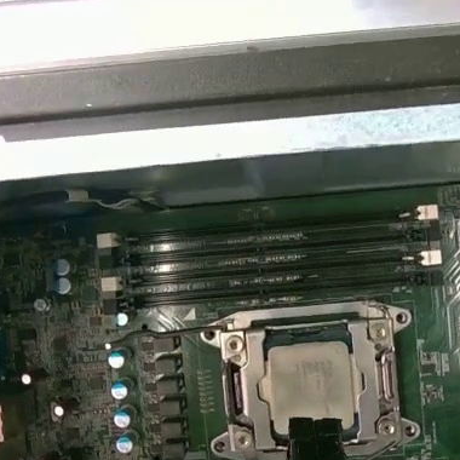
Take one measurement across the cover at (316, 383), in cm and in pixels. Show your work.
True size ≈ 8.4 cm
Endpoints: (222, 393), (397, 376)
Apparent size = sqrt((397 - 222)^2 + (393 - 376)^2) = 176 px
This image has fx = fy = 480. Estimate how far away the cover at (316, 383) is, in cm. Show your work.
Depth = focal length * true size / apparent size = 480 * 8.4 / 176 = 22.9 cm
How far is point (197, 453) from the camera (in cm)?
23.6
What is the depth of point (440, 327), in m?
0.235
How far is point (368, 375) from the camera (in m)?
0.228
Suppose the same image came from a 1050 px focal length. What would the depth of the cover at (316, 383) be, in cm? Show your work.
Depth = focal length * true size / apparent size = 1050 * 8.4 / 176 = 50.1 cm
